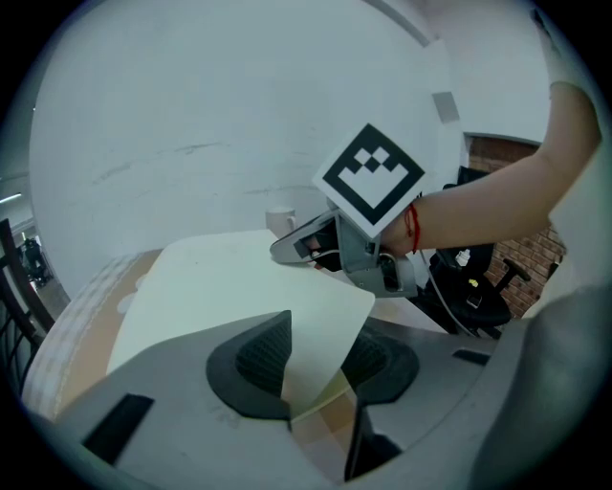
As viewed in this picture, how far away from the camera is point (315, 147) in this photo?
43.9 cm

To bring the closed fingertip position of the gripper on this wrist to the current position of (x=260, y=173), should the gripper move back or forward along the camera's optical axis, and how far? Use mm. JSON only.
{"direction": "forward", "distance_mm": 301}

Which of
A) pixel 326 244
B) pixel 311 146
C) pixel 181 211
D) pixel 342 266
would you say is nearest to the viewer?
pixel 342 266

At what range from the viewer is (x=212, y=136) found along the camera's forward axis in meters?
0.312

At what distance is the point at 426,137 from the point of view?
613 millimetres

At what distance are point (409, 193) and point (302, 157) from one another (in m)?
0.447

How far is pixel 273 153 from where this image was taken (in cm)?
40.1

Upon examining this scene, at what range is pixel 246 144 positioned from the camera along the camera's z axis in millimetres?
359

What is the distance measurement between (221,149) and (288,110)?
0.787ft

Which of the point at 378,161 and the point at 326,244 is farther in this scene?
the point at 326,244

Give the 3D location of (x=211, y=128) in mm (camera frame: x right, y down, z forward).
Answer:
(-275, -328, 301)

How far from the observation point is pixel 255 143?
36.8 cm

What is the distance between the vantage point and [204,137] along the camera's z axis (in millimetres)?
303

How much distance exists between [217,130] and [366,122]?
450 mm

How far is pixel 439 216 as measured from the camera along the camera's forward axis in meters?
0.094

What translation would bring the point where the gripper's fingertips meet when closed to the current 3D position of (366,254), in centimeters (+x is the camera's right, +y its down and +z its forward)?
(3.8, -4.5, -0.1)

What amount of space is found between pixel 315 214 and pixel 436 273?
82.0cm

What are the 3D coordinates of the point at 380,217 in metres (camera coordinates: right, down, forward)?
(0.049, -0.017, 0.091)

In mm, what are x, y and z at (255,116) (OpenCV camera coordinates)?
(-156, -378, 332)

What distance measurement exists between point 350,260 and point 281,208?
1.072 ft

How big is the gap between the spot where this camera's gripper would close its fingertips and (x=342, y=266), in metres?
0.042

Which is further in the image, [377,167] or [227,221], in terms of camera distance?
[227,221]

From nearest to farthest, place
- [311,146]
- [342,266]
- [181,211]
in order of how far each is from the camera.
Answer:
[342,266], [181,211], [311,146]

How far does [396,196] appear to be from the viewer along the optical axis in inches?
3.30

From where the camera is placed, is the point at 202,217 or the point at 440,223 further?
the point at 202,217

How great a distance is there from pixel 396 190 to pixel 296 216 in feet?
1.468

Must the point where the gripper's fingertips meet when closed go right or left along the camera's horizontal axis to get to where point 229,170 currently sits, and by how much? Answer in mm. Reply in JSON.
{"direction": "left", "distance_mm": 241}
